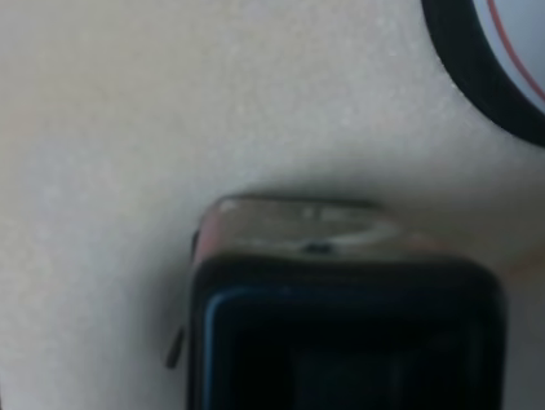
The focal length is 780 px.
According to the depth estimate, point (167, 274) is 7 inches from the camera.
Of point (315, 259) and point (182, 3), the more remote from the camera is point (182, 3).
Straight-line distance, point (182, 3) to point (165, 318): 3 inches.
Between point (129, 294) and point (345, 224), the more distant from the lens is point (129, 294).
